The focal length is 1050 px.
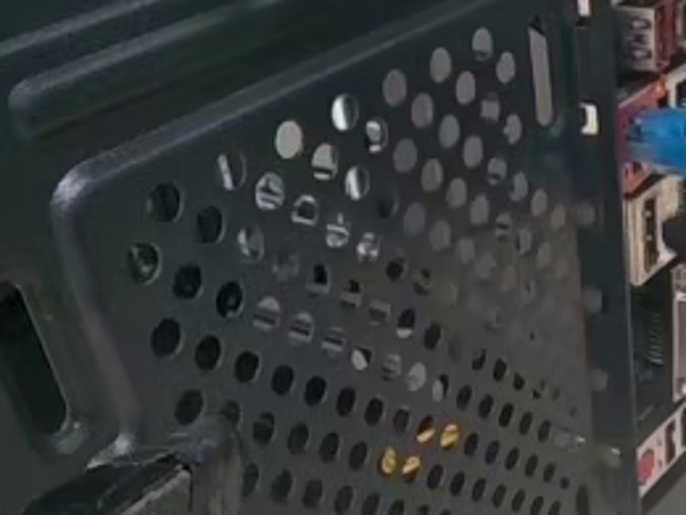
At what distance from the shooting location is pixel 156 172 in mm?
131

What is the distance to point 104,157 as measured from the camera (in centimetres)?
12.8

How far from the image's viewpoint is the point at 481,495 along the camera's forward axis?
193 millimetres

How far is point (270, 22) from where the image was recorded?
0.140 meters

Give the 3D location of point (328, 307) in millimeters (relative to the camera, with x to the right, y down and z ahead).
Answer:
(-2, 8, 155)

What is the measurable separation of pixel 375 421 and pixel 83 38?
0.246 feet

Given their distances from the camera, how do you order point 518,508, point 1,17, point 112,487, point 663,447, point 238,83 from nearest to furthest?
point 112,487 < point 1,17 < point 238,83 < point 518,508 < point 663,447

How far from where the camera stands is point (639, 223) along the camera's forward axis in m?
0.216

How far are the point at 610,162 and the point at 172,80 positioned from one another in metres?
0.097

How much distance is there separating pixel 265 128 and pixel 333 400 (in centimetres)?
4.3

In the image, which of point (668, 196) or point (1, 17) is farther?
point (668, 196)

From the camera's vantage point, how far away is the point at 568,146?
0.624 feet

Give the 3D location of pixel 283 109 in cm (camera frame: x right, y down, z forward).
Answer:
(-0.7, -1.9, 14.3)

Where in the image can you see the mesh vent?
[368, 400]

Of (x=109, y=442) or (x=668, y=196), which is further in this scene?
(x=668, y=196)

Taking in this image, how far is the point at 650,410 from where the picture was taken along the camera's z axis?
24.3 centimetres

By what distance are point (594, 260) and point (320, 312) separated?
0.241ft

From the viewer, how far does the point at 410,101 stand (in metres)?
0.159
